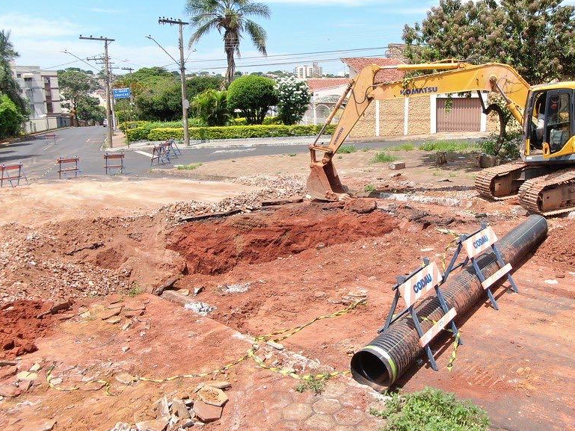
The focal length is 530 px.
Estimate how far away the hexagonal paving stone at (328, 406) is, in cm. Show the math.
Opposite edges: (312, 405), (340, 407)
Real span ≈ 27.1 cm
Span in the image = √((340 - 312)² + (407 - 405)²) = 28 px
Depth = focal length × real span / span in the image = 530 × 27.1 / 28 = 513.0 cm
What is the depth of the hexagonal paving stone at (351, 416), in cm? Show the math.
Opposite edges: (332, 416), (365, 418)
Real span ≈ 30.9 cm
Span in the image = √((365 - 332)² + (418 - 416)²) = 33 px
Depth = focal length × real span / span in the image = 530 × 30.9 / 33 = 496.3 cm
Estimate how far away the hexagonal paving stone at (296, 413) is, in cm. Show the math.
Opposite edges: (283, 414), (311, 409)
Real span ≈ 27.5 cm
Span in the image = √((311 - 283)² + (414 - 409)²) = 28 px
Depth = focal length × real span / span in the image = 530 × 27.5 / 28 = 520.5 cm
